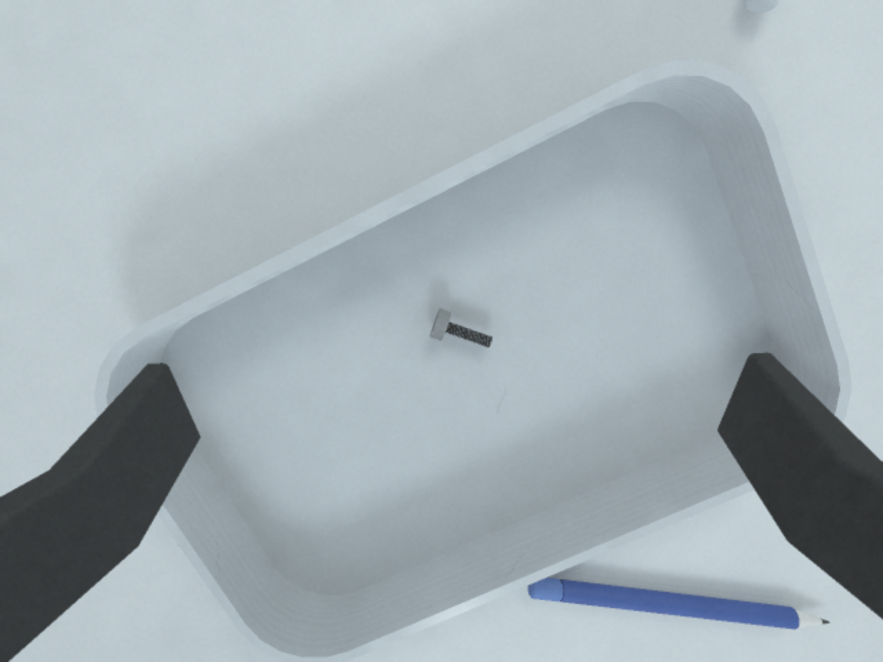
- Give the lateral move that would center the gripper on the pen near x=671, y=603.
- 4.0 inches right
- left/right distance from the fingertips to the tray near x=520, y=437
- 1.2 inches right
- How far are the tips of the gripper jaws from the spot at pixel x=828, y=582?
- about 9.9 inches
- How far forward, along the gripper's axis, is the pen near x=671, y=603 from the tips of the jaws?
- about 1.7 inches
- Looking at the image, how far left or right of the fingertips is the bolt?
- 0.1 inches right
